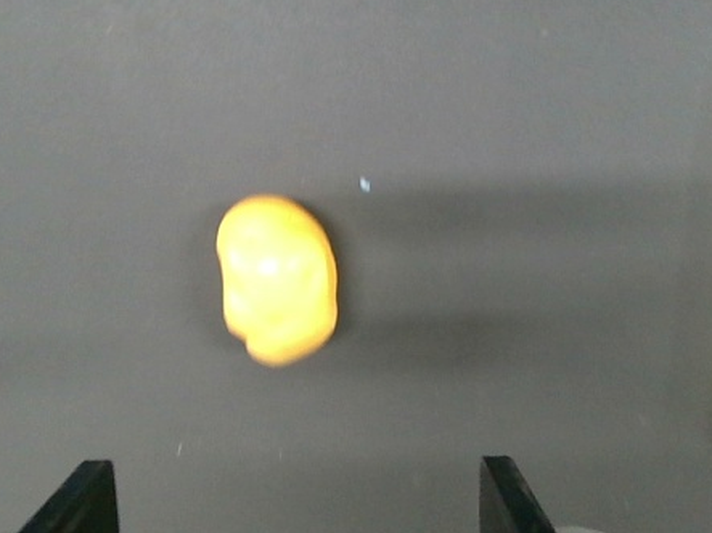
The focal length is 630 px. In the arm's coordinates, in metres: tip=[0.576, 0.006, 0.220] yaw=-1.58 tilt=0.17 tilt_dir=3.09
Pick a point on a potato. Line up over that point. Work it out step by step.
Potato: at (278, 280)
Where the gripper would land: (322, 292)
Error right in the picture ≈ -0.022 m
Error up in the picture ≈ 0.009 m
Picture right, in the arm's axes = (cos(yaw), sin(yaw)) = (cos(-1.58), sin(-1.58)) = (-0.009, -1.000)
Picture up, in the arm's axes = (-sin(yaw), cos(yaw)) = (1.000, -0.009)
Move = error right · picture right + error up · picture up = -0.022 · (-0.009, -1.000) + 0.009 · (1.000, -0.009) = (0.009, 0.022) m
New position = tip + move = (0.576, 0.006) + (0.009, 0.022) = (0.585, 0.028) m
Length of the move = √(0.009² + 0.022²) = 0.024 m
Already lined up (within 0.02 m)? 0.024 ≥ 0.02, so no
